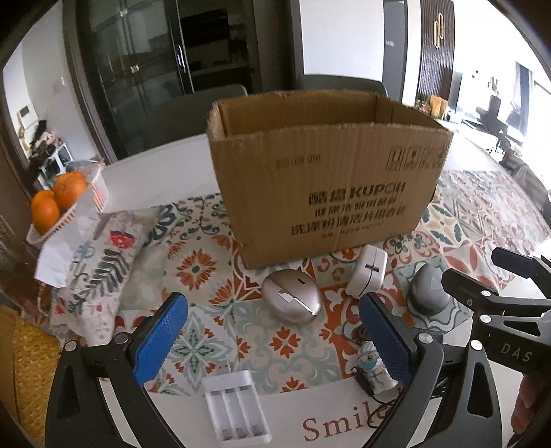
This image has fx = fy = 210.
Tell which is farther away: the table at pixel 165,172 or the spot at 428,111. The spot at 428,111
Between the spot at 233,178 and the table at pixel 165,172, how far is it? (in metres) 0.354 metres
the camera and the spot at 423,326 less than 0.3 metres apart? Yes
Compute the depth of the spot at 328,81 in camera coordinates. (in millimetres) 614 millimetres
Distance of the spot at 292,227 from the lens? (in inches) 7.5 inches
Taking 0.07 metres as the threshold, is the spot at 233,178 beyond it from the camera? Yes
